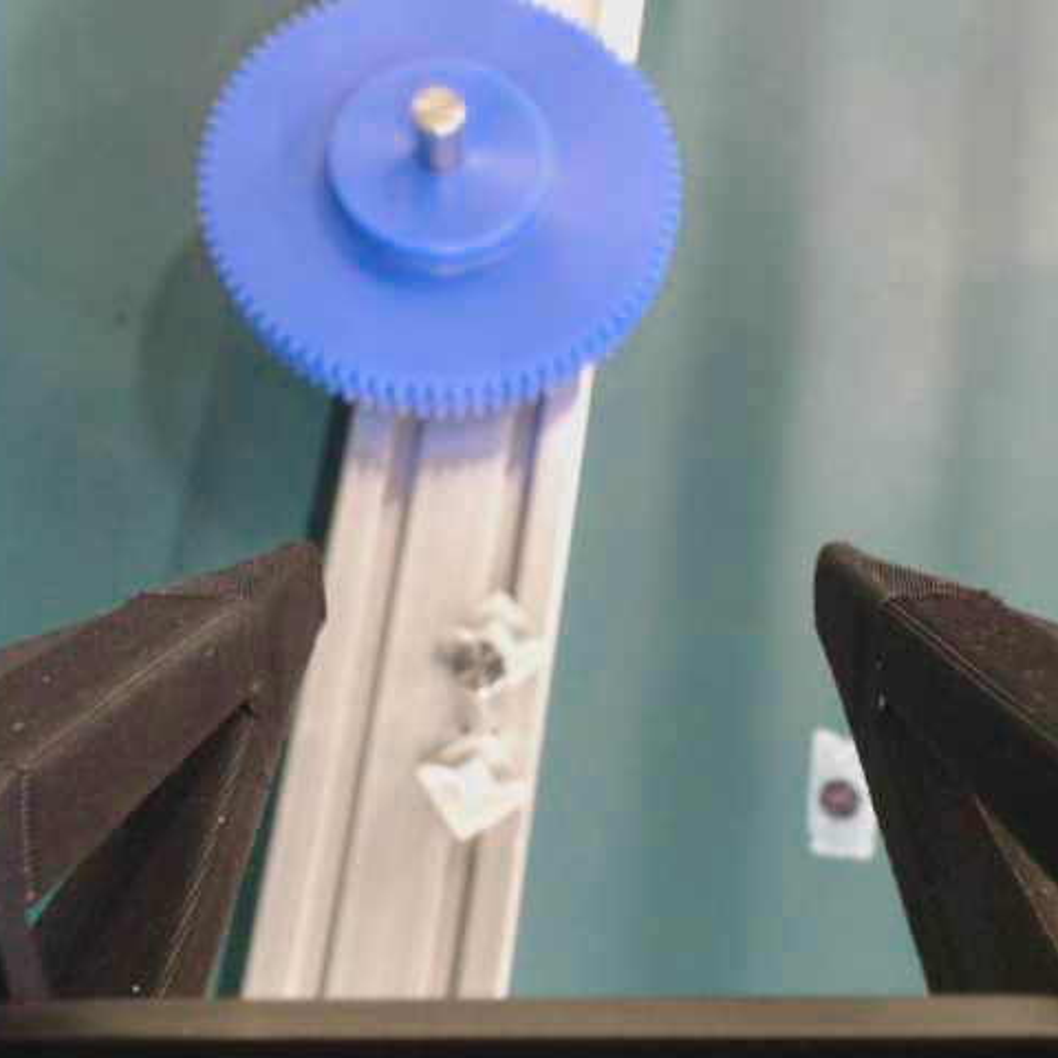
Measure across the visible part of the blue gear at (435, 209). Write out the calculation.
Real span: about 12.0 cm
Edges: (201, 209), (679, 209)
Apparent span = 679 - 201 = 478 px
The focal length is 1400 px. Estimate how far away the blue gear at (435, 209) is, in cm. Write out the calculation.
Depth = focal length * real span / apparent span = 1400 * 12.0 / 478 = 35.1 cm
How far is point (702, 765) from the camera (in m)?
0.37
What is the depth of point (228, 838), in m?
0.14
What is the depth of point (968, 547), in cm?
39.4
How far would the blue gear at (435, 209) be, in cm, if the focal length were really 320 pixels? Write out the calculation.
Depth = focal length * real span / apparent span = 320 * 12.0 / 478 = 8.0 cm
